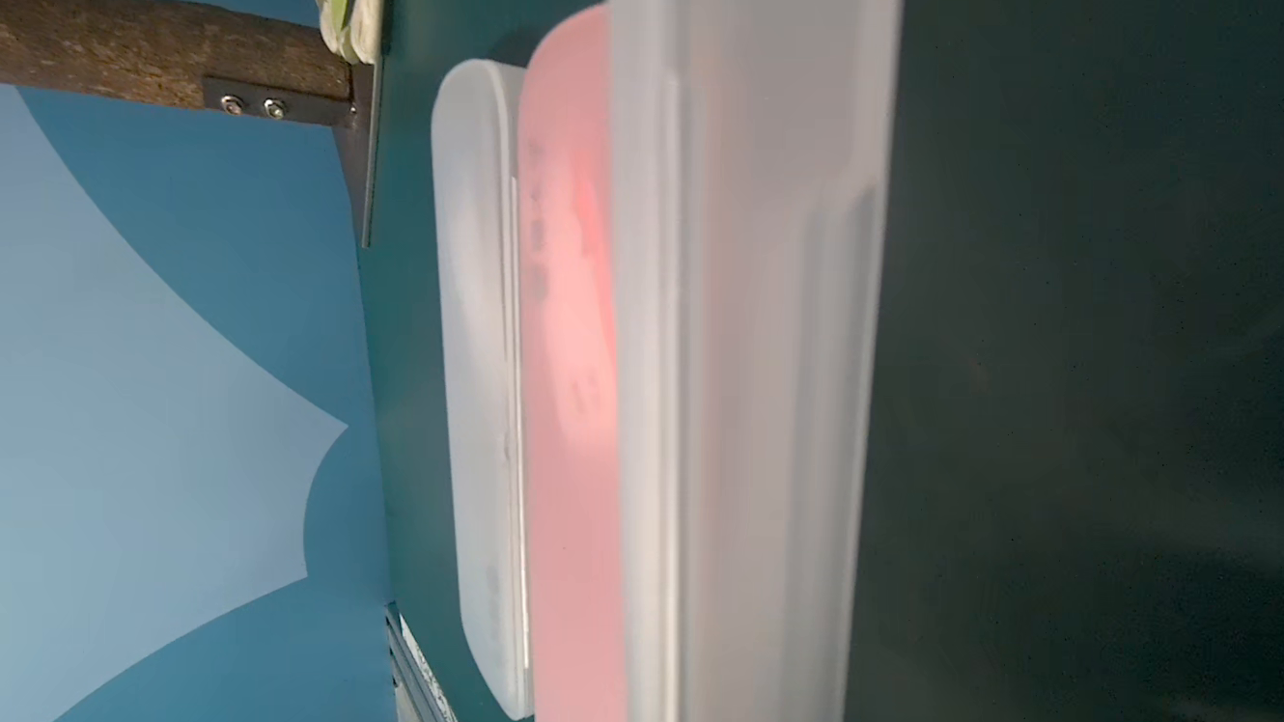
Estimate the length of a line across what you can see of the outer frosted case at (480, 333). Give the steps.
Physical span ≈ 20.4 cm
Endpoints: (477, 60), (485, 682)
Span in the image = √((485 - 477)² + (682 - 60)²) = 622 px
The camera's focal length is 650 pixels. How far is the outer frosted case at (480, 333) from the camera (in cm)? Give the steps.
Distance = focal length · physical span / span in the image = 650 · 20.4 / 622 = 21.3 cm
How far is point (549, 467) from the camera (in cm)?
18.5
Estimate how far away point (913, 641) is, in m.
0.105
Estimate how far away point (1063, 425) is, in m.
0.082
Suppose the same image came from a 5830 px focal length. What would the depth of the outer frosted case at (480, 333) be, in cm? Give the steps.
Distance = focal length · physical span / span in the image = 5830 · 20.4 / 622 = 191.2 cm
